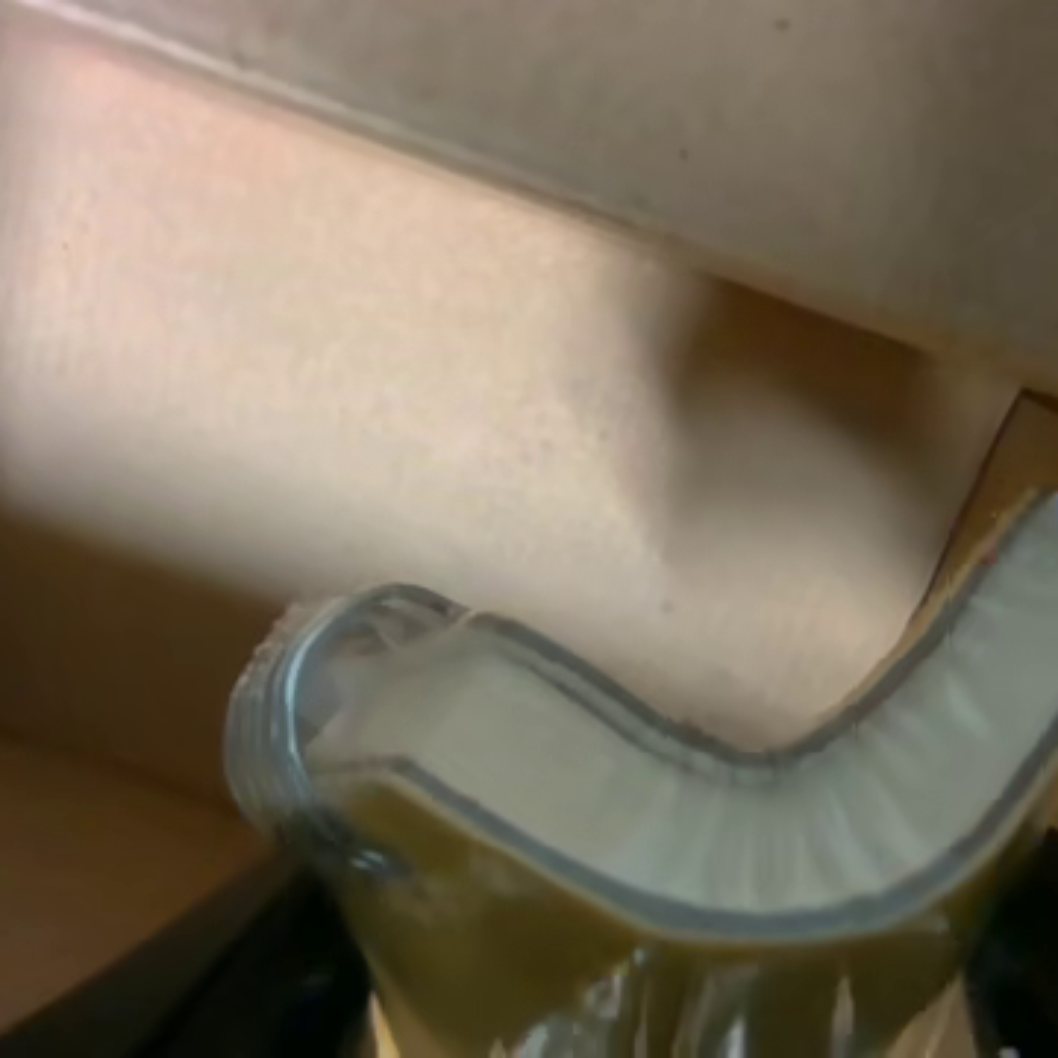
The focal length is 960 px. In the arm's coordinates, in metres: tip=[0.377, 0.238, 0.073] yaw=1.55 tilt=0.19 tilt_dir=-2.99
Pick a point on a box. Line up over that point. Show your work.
Box: pixel (265, 371)
Spot straight below the gripper: (675, 607)
Gap right in the picture: about -0.072 m
Gap up in the picture: about 0.043 m
Picture right, in the arm's axes = (cos(yaw), sin(yaw)) = (cos(1.55), sin(1.55)) = (0.021, 1.000)
Picture up, in the arm's axes = (-sin(yaw), cos(yaw)) = (-1.000, 0.021)
Move = gap right * picture right + gap up * picture up = -0.072 * (0.021, 1.000) + 0.043 * (-1.000, 0.021) = (-0.045, -0.071) m
Target = tip + move = (0.377, 0.238) + (-0.045, -0.071) = (0.332, 0.167) m
Length of the move = sqrt((-0.045)^2 + (-0.071)^2) = 0.084 m
Lined up before moving (within 0.02 m)? 0.084 >= 0.02, so no
